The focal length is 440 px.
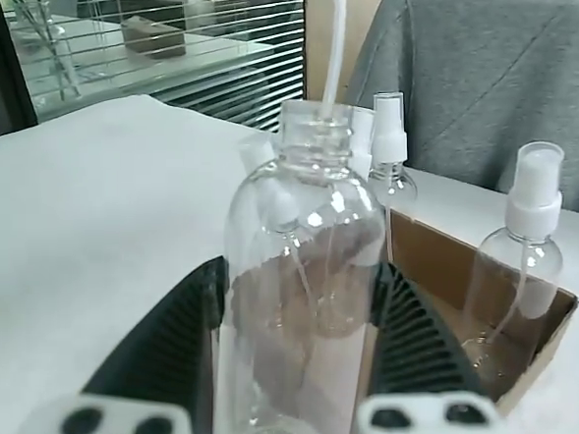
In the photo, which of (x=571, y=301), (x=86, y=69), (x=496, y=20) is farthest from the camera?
(x=86, y=69)

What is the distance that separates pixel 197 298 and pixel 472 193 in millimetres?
432

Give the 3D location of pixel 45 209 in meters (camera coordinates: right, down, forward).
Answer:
(-0.243, -0.007, 0.450)

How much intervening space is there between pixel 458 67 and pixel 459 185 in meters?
0.133

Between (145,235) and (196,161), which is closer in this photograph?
(145,235)

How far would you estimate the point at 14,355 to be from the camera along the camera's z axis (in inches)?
11.63

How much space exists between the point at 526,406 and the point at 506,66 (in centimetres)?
29.5

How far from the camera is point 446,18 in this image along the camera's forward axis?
414mm

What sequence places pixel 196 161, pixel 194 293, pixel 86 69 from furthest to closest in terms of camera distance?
1. pixel 86 69
2. pixel 196 161
3. pixel 194 293

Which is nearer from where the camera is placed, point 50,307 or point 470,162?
point 50,307

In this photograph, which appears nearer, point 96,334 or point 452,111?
point 96,334

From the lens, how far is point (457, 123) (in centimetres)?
45.8

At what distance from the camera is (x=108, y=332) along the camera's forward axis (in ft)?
1.030

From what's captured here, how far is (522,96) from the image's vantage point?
1.342ft

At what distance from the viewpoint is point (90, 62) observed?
0.826 metres

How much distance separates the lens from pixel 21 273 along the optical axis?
0.368m

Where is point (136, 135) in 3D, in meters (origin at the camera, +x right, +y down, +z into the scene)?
(-0.214, -0.115, 0.627)

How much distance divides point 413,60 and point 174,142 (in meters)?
0.329

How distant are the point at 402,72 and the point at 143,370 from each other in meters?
0.444

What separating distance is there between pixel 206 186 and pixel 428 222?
24.4 cm

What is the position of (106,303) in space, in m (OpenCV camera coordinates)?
(-0.137, 0.065, 0.338)

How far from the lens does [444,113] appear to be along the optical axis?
0.461 meters

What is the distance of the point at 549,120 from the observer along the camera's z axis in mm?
408
